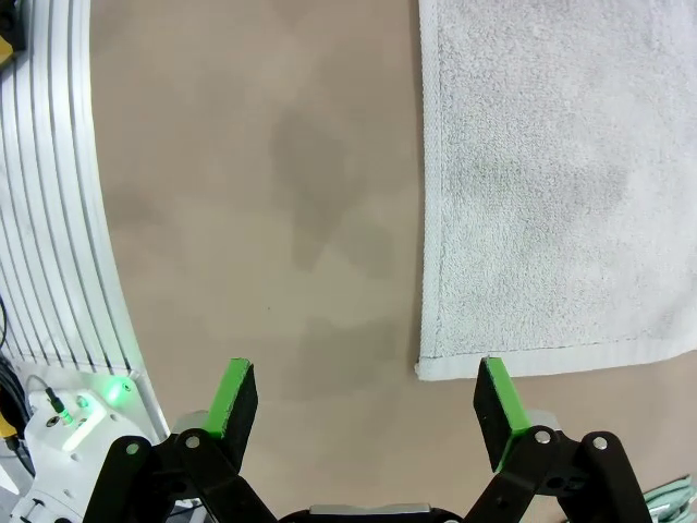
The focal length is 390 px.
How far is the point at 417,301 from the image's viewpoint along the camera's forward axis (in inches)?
7.22

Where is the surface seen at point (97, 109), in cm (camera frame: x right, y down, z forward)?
(-12.4, -7.8, 15.4)

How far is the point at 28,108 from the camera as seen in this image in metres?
0.285

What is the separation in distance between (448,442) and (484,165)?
0.525ft

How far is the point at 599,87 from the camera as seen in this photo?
0.140 metres

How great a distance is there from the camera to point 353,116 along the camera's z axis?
0.505 feet

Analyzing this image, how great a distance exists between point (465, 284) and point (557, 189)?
2.44 inches

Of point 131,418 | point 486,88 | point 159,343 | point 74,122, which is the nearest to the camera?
point 486,88

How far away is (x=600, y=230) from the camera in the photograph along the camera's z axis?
6.48 inches

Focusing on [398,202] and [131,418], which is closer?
[398,202]

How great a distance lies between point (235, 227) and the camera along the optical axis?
6.85 inches

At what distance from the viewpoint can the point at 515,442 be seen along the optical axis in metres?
0.095

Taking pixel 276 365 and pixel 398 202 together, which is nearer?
pixel 398 202

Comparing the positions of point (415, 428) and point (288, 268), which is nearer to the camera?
point (288, 268)

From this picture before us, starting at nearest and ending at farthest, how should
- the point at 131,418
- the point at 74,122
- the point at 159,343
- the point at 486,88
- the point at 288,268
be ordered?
the point at 486,88 → the point at 288,268 → the point at 159,343 → the point at 74,122 → the point at 131,418

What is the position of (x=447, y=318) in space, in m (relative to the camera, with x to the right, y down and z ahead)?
(0.047, 0.024, 0.185)

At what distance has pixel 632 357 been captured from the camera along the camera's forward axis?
0.625 ft

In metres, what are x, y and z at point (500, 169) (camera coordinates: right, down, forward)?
(0.065, -0.043, 0.158)

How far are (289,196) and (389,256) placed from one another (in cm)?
5.2

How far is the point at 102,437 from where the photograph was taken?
36.1 cm

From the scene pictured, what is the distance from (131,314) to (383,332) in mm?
138

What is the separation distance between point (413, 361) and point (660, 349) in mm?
161

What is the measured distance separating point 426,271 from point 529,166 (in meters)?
0.067
